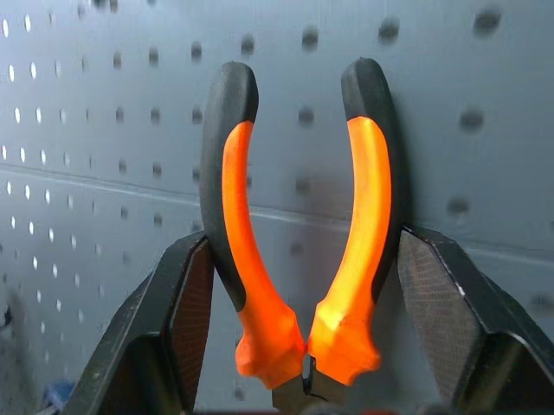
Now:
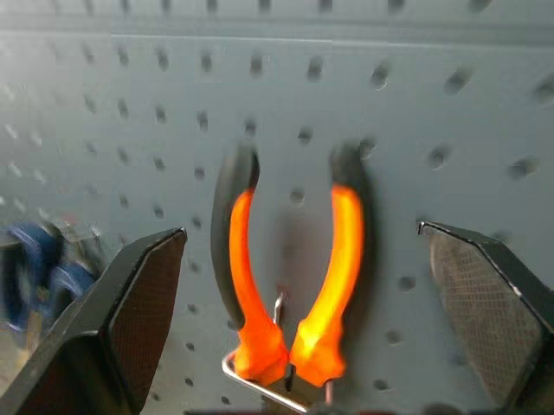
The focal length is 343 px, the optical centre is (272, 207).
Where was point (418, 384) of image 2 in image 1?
out of view
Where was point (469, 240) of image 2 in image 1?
on the gripper
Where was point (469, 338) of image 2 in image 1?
on the gripper
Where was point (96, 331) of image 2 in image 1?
on the gripper
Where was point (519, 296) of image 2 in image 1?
on the gripper
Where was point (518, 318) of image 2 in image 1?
on the gripper
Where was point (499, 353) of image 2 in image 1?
on the gripper
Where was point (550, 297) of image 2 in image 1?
on the gripper
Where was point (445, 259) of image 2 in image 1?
on the gripper
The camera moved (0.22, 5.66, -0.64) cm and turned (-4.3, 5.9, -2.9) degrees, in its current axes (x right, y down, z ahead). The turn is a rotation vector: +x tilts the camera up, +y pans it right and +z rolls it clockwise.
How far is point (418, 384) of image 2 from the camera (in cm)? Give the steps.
Match in image 1: out of view, so can't triangulate
Depth ≈ 13.6 cm
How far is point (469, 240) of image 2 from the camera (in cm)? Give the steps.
Match in image 1: it moves with the camera, so can't triangulate
Depth ≈ 8.2 cm
